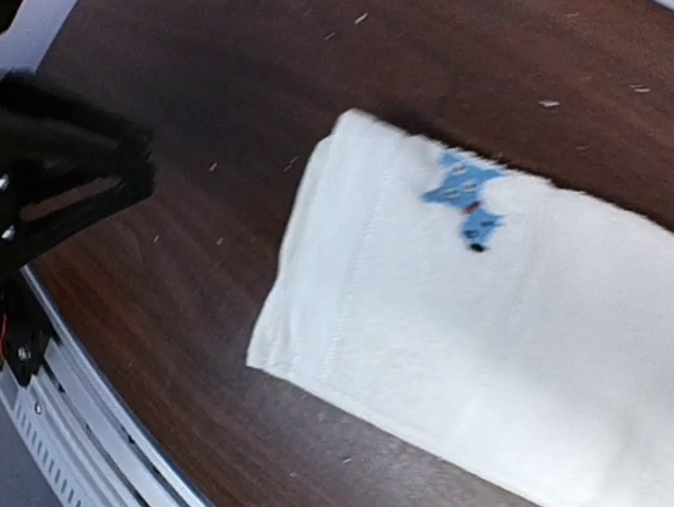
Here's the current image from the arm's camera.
(1) how far point (350, 317) from point (533, 95)
Answer in centimetres.
Solution: 13.9cm
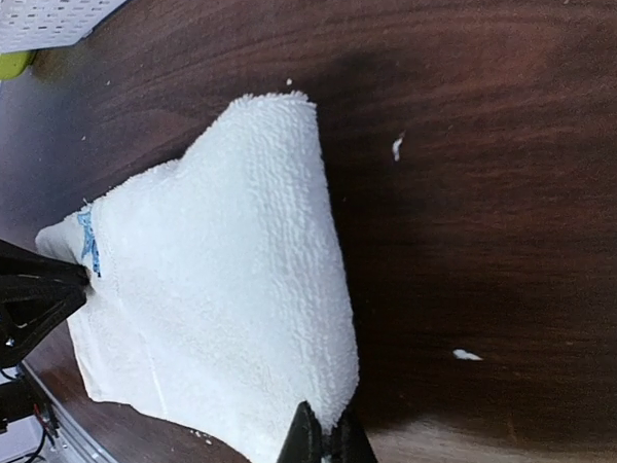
(2) how far point (92, 88) from point (229, 135)
Answer in centimetres.
Solution: 18.2cm
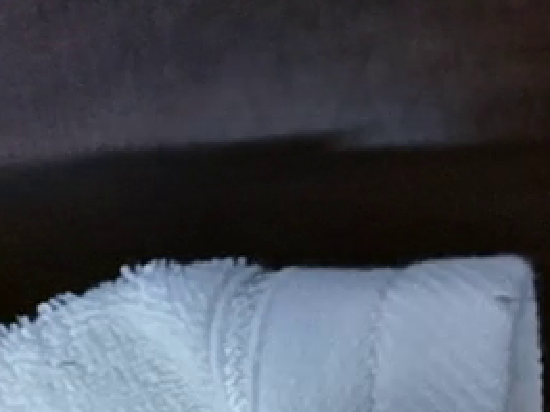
(3) how far point (90, 132) from point (122, 113)
Answer in centimetres.
Solution: 0.8cm
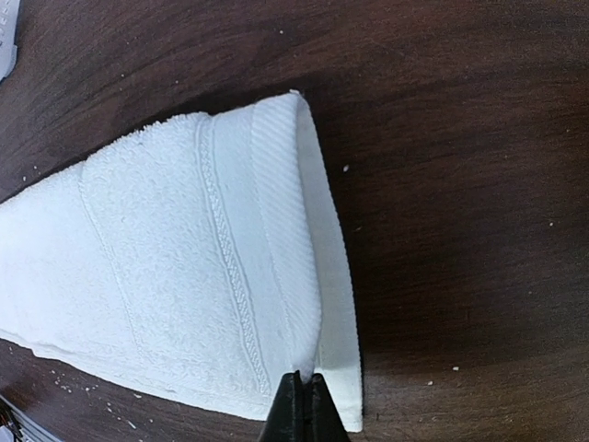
(4) how far point (421, 330) from point (318, 396)
Answer in centimetres.
Solution: 4.7cm
